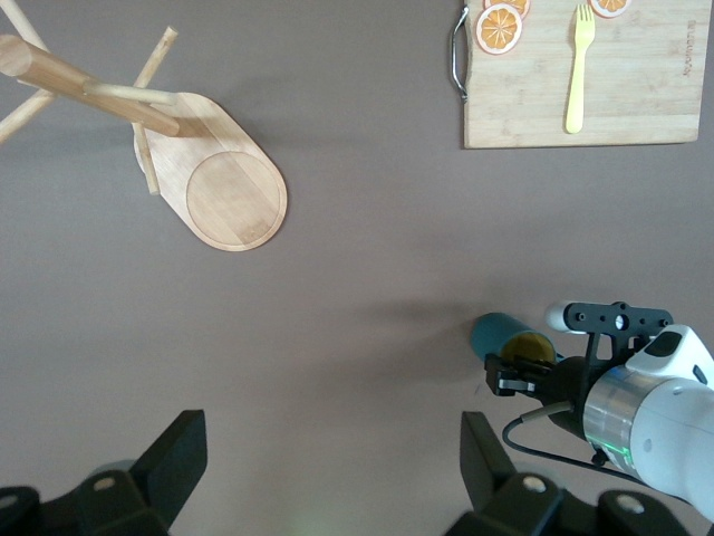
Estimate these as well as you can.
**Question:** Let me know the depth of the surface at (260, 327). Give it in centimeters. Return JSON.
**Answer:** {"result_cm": 60.5}

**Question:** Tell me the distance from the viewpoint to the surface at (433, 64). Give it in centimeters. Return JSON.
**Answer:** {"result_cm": 56.5}

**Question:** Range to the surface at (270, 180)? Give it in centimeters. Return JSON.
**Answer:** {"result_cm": 56.2}

